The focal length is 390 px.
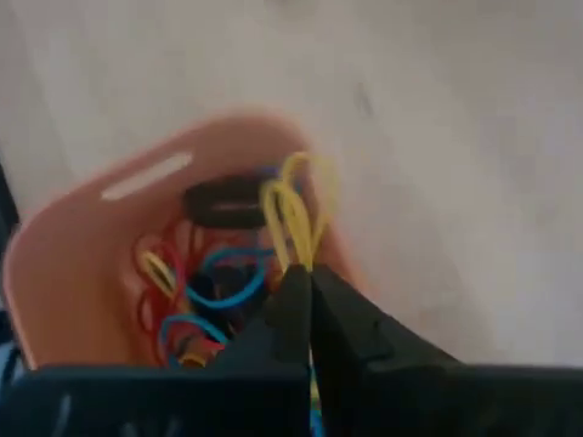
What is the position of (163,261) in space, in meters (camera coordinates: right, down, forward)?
(-0.075, 0.025, 0.227)

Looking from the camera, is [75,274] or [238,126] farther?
[75,274]

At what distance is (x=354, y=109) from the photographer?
0.243m

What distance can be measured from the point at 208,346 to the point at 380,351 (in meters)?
0.174

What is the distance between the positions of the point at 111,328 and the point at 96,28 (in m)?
0.199

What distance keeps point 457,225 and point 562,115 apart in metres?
0.086

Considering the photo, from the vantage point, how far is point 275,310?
0.076 meters

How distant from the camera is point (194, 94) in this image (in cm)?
25.0

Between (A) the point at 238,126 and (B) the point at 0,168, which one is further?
(B) the point at 0,168

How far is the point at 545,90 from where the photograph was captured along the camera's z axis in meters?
0.237

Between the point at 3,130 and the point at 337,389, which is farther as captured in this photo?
the point at 3,130

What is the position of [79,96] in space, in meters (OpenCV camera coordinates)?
(-0.143, -0.083, 0.255)

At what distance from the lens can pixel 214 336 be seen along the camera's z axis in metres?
0.214

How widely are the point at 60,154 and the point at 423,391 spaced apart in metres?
0.276

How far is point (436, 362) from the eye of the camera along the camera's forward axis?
58 millimetres

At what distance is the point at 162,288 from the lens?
0.734ft

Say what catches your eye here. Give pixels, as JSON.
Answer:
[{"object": "yellow rubber band", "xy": [293, 213]}]

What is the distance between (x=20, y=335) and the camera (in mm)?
164
